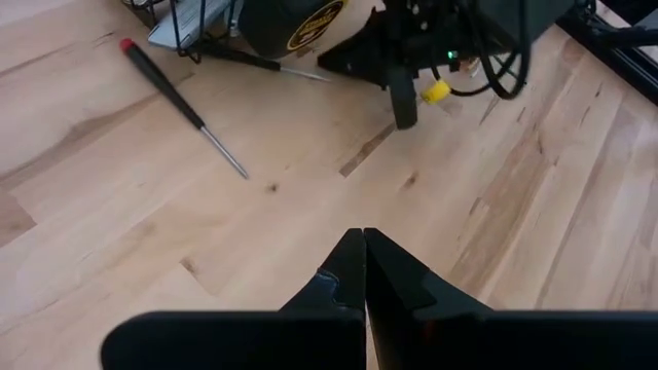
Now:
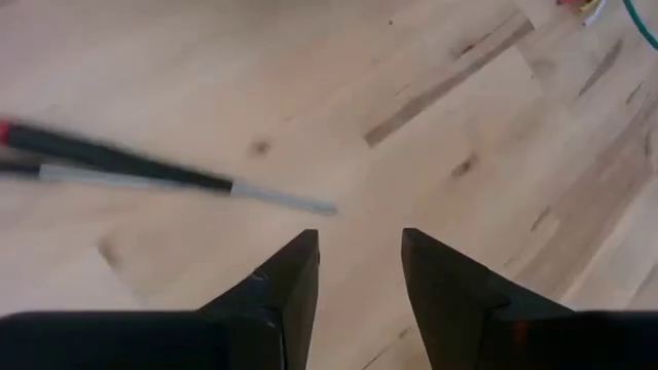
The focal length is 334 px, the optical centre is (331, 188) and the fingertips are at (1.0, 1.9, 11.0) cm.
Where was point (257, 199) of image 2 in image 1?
[276, 221]
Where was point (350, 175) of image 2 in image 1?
[334, 197]
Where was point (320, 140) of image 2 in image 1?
[310, 178]
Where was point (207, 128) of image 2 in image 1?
[237, 182]
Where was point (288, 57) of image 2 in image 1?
[279, 130]
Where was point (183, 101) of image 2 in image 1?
[219, 167]
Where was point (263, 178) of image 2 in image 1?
[278, 207]
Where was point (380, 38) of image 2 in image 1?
[335, 109]
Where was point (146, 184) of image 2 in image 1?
[206, 222]
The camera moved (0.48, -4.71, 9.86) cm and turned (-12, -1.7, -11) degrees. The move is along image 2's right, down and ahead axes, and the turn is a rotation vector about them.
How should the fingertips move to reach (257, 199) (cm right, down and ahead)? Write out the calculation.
Same point in image 1: (276, 221)
Lens distortion: small
Corrected for the turn = (276, 221) rotated by (12, 1.7, 11) degrees = (287, 141)
Shift in y = 141 − 199 = -58 px
Pixels from centre = 141 − 188 = -47 px
Depth = (focal length × move down − pixels from centre × move ahead) ÷ shift = (334 × (-4.71) − (-47) × 9.86) ÷ (-58) = (-1573.14 − (-463.42)) ÷ (-58) = -1109.72 ÷ (-58) = 19.1 cm
Right of the camera = (x − centre x) × depth ÷ focal length = (257 − 331) × 19.1 ÷ 334 = -4.2 cm
Down from the camera = (y − centre y) × depth ÷ focal length = (199 − 188) × 19.1 ÷ 334 = 0.6 cm
From the fingertips = (right, down, depth) − fingertips = (-4.2, 0.6, 19.1) − (1.0, 1.9, 11.0) = (-5.2, -1.3, 8.1) cm
Would the fingertips close on that exact spot? no
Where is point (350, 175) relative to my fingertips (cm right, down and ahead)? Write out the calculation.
Same point in image 1: (334, 197)
Lens distortion: small
Corrected for the turn = (334, 197) rotated by (12, 1.7, 11) degrees = (349, 128)
Shift in y = 128 − 175 = -47 px
Pixels from centre = 128 − 188 = -60 px
Depth = (focal length × move down − pixels from centre × move ahead) ÷ shift = (334 × (-4.71) − (-60) × 9.86) ÷ (-47) = (-1573.14 − (-591.6)) ÷ (-47) = -981.54 ÷ (-47) = 20.9 cm
Right of the camera = (x − centre x) × depth ÷ focal length = (350 − 331) × 20.9 ÷ 334 = 1.2 cm
Down from the camera = (y − centre y) × depth ÷ focal length = (175 − 188) × 20.9 ÷ 334 = -0.8 cm
From the fingertips = (right, down, depth) − fingertips = (1.2, -0.8, 20.9) − (1.0, 1.9, 11.0) = (0.2, -2.7, 9.9) cm
Would the fingertips close on that exact spot? no
